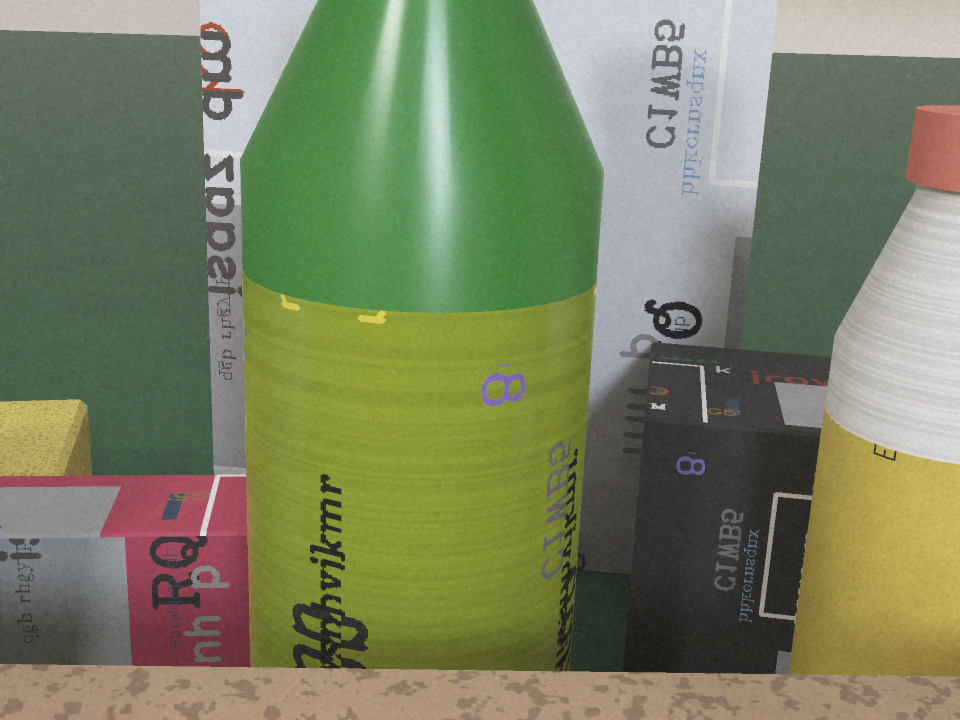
what is distance of point column 587, row 466 to the camera
Measure in mm. From the viewpoint of this photo, point column 587, row 466 is 339 millimetres away.
what is distance of point column 244, row 637 to the camera
Measure in mm. From the viewpoint of this photo, point column 244, row 637 is 272 millimetres away.
what is distance of point column 322, row 160 to the camera
Measure in mm. From the viewpoint of this photo, point column 322, row 160 is 181 millimetres away.
